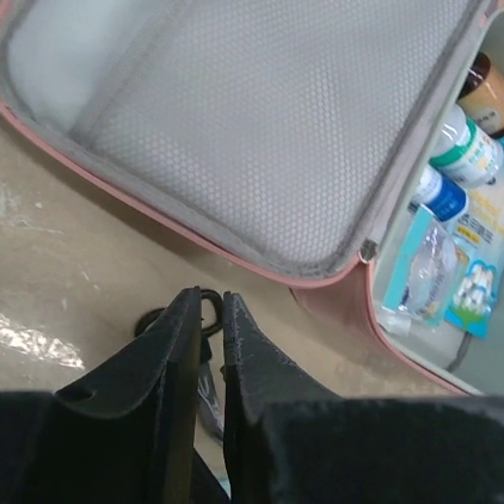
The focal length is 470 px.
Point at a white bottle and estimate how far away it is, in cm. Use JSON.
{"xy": [466, 154], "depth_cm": 34.8}
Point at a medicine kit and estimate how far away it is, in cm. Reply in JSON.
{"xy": [257, 86], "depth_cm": 25.1}
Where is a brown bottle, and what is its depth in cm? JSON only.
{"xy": [487, 98], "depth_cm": 35.7}
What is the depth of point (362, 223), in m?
0.27
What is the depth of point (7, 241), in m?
0.25
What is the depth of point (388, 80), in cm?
27.0
